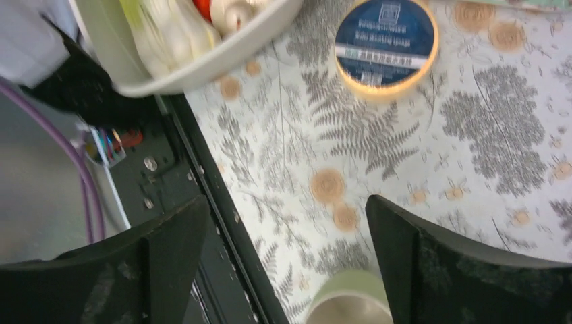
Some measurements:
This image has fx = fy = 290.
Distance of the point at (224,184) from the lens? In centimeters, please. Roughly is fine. 37 centimetres
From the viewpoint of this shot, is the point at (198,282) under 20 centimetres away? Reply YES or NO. NO
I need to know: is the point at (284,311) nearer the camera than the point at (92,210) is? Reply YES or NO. YES
